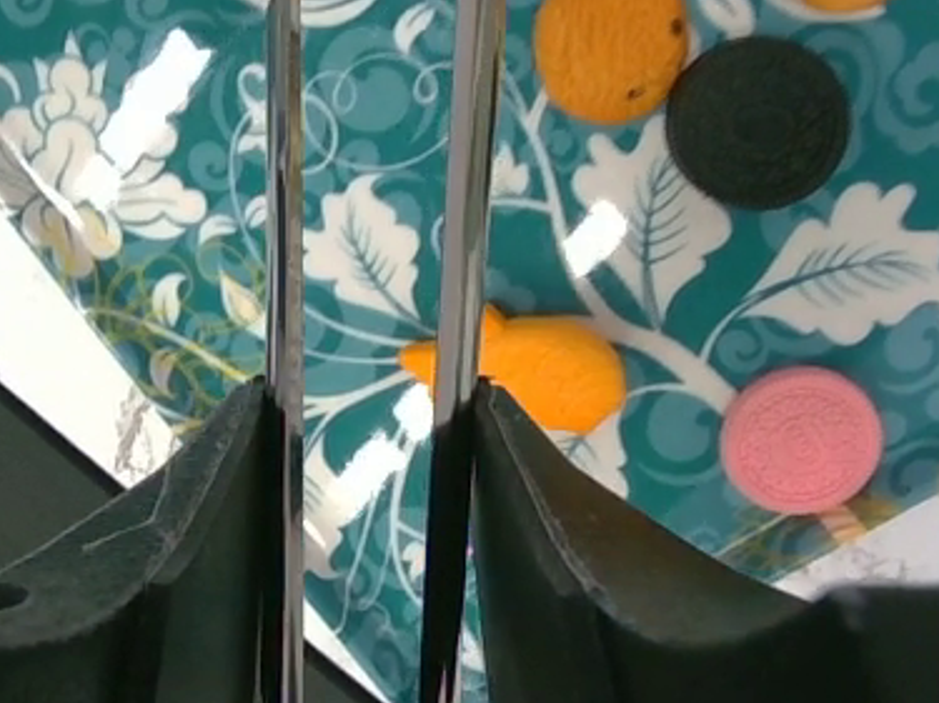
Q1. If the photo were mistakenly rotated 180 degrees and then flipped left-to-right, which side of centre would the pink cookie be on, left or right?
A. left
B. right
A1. B

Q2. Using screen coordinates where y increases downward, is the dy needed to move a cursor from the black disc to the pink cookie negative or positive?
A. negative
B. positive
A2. B

